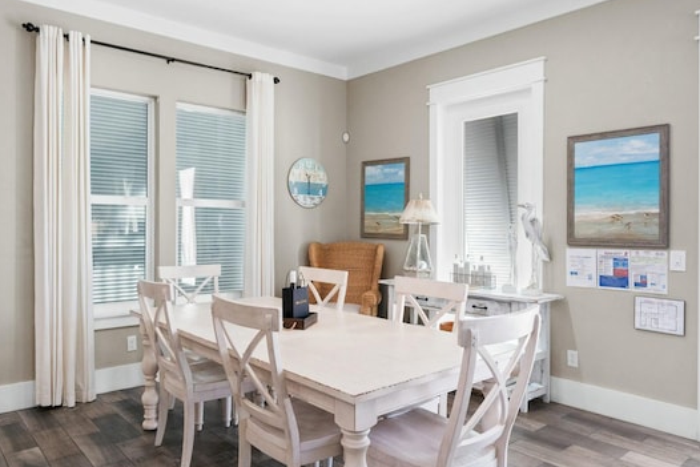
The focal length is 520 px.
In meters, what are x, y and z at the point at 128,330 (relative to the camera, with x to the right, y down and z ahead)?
(-1.69, 0.74, 3.86)

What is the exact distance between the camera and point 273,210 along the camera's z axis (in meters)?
4.58

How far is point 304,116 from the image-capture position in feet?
16.2

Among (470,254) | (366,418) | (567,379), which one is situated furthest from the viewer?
(470,254)

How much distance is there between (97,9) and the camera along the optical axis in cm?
364

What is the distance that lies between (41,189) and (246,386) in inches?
76.7

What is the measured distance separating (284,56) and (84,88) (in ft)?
6.12

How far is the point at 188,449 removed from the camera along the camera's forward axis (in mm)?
2559

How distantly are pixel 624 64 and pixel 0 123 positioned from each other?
4.05 meters

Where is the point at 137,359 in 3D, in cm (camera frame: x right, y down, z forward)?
(-163, 97, 391)

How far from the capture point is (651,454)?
2901 millimetres

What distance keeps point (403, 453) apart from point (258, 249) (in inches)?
113

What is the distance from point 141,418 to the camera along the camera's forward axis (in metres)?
3.24

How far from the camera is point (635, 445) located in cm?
302

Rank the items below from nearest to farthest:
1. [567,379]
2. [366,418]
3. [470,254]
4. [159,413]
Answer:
[366,418]
[159,413]
[567,379]
[470,254]

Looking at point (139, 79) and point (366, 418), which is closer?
point (366, 418)

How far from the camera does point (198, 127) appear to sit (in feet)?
14.2

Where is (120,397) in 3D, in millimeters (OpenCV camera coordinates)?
(-1643, 1170, 3629)

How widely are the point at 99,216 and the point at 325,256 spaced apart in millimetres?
2004

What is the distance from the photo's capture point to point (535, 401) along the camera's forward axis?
12.1ft

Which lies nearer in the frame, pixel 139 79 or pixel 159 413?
pixel 159 413

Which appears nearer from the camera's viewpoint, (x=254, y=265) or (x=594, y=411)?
(x=594, y=411)

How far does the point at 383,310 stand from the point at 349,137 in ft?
5.84
